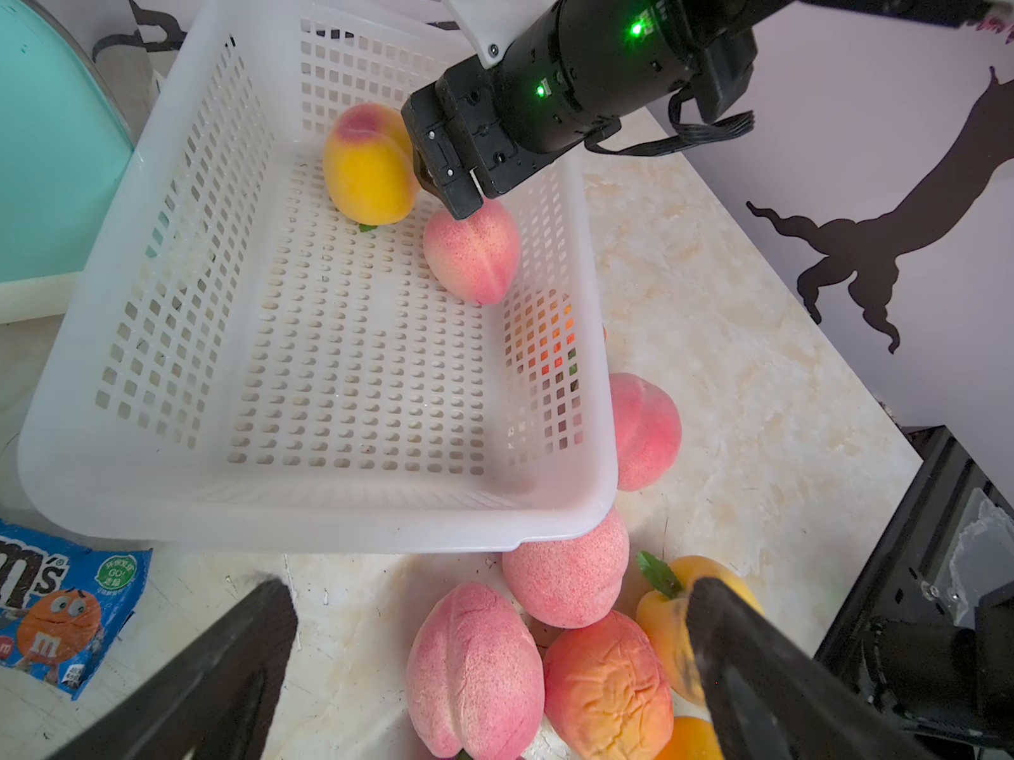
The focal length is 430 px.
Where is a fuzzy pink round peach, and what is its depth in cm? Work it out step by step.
Location: (474, 676)
Edges: (406, 671), (541, 671)
Size in the image = 541 - 406 = 135 px
True size ≈ 7.1 cm
Distance = focal length * true size / size in the image = 430 * 7.1 / 135 = 22.6 cm
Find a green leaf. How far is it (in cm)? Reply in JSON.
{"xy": [656, 571], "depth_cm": 30.8}
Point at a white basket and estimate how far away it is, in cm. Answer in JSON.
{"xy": [275, 399], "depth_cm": 28.7}
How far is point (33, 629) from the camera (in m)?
0.20
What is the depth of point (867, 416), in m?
0.50
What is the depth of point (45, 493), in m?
0.15
